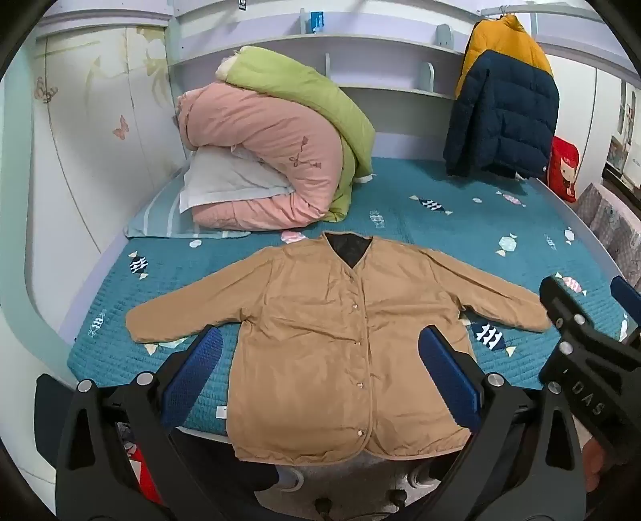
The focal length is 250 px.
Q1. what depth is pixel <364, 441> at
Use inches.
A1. Around 12.0in.

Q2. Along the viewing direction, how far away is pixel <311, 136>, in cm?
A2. I'd estimate 59.9cm.

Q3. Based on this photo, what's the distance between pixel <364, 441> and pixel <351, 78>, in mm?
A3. Straight line: 1227mm.

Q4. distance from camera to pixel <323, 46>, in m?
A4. I'd estimate 0.771m.

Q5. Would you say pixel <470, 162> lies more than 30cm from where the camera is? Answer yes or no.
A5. Yes.

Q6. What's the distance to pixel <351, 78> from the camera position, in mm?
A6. Close to 882mm.

